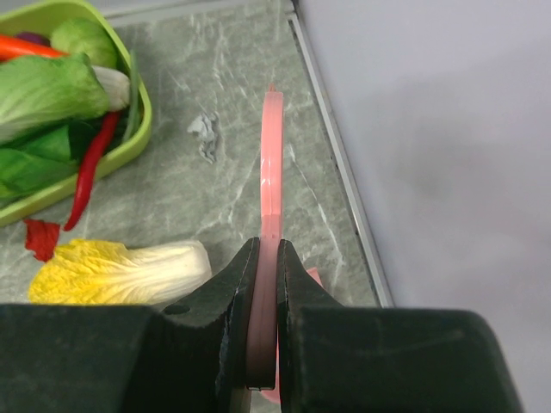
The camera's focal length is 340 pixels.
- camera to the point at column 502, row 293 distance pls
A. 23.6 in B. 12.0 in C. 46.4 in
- B.
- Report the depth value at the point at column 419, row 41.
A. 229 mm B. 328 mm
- B.
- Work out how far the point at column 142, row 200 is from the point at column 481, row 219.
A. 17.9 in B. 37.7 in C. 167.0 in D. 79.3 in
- A.
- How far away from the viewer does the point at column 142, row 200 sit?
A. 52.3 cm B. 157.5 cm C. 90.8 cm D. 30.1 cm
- A.
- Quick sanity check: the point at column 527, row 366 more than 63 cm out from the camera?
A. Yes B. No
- B.
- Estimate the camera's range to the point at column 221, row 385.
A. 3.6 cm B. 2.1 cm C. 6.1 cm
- C.
